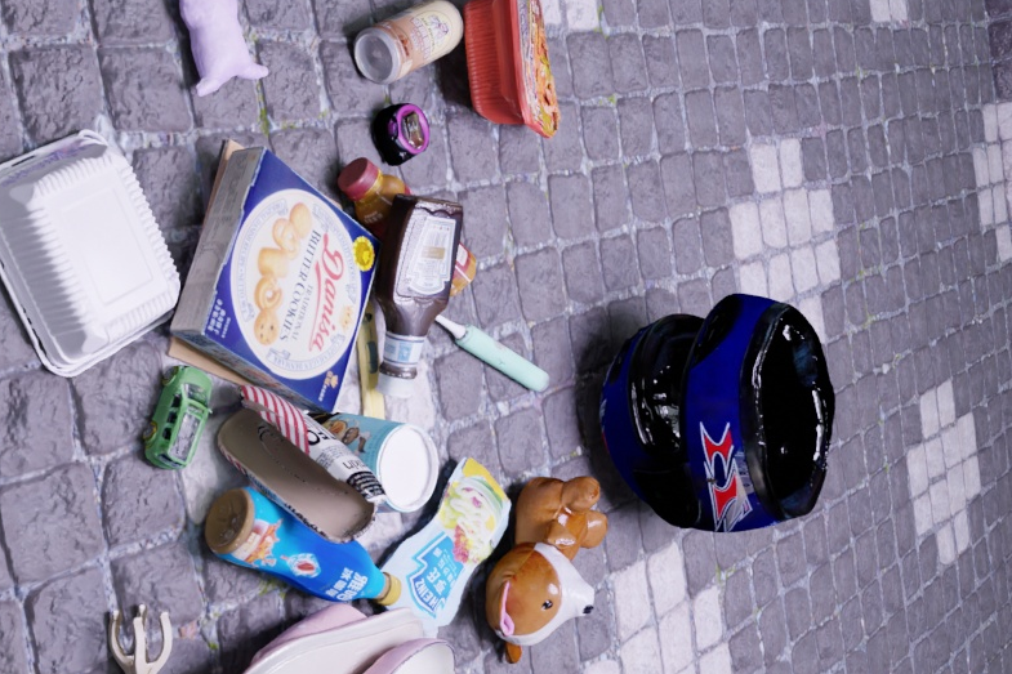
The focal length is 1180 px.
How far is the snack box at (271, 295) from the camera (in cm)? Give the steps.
Opposite edges: (303, 177), (240, 376)
Physical size ≈ 18.7 cm
Apparent size = √((303 - 240)² + (376 - 177)²) = 209 px
Distance from the camera = focal length × physical size / apparent size = 1180 × 18.7 / 209 = 105.6 cm
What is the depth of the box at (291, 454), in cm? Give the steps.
Opposite edges: (233, 413), (370, 527)
Physical size ≈ 15.4 cm
Apparent size = √((370 - 233)² + (527 - 413)²) = 178 px
Distance from the camera = focal length × physical size / apparent size = 1180 × 15.4 / 178 = 102.1 cm
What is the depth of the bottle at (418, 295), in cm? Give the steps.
Opposite edges: (429, 196), (396, 396)
Physical size ≈ 19.6 cm
Apparent size = √((429 - 396)² + (396 - 196)²) = 203 px
Distance from the camera = focal length × physical size / apparent size = 1180 × 19.6 / 203 = 113.9 cm
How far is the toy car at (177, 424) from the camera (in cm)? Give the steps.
Opposite edges: (195, 367), (161, 468)
Physical size ≈ 9.1 cm
Apparent size = √((195 - 161)² + (468 - 367)²) = 107 px
Distance from the camera = focal length × physical size / apparent size = 1180 × 9.1 / 107 = 100.4 cm
